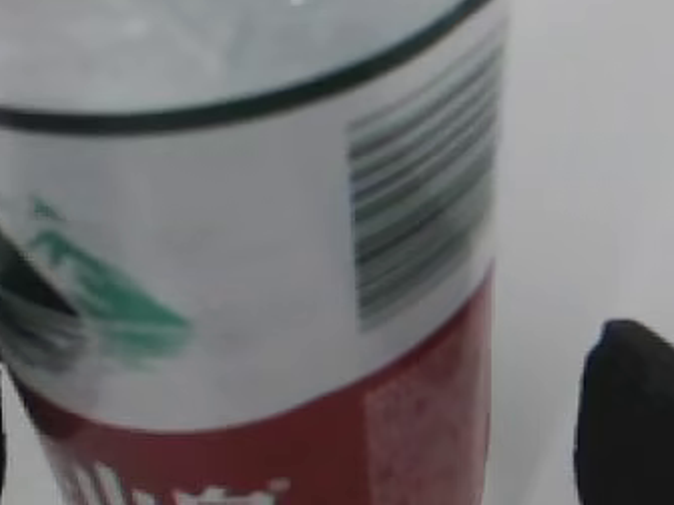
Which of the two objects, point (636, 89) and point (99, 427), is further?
point (636, 89)

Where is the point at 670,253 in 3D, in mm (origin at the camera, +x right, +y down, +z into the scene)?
(76, 0, 229)

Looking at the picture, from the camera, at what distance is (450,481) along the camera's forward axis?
12.7 centimetres

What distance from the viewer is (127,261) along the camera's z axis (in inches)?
3.27

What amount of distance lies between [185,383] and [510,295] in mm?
140

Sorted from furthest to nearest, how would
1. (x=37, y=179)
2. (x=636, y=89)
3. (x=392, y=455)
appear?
(x=636, y=89), (x=392, y=455), (x=37, y=179)

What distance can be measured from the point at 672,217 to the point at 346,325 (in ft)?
0.540

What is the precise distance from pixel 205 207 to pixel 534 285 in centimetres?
15.5

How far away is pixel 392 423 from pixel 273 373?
19mm

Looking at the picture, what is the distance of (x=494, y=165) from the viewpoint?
0.837ft

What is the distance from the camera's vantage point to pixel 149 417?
98 mm

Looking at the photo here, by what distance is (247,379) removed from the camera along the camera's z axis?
9.4 centimetres

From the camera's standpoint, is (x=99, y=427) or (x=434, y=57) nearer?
(x=99, y=427)

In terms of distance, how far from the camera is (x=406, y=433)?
0.111 meters

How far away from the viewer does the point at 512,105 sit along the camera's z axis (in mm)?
273

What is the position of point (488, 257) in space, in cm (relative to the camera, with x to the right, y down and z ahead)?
(3.5, 0.1, 23.1)

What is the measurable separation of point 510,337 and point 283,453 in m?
0.120

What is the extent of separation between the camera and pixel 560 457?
194 millimetres

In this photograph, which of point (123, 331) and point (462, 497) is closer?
point (123, 331)

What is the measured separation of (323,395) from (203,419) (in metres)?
0.012

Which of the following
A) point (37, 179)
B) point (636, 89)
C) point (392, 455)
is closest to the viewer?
point (37, 179)

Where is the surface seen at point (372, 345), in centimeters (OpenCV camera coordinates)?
(0.3, 0.9, 9.7)

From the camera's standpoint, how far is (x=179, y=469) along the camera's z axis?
0.104 metres
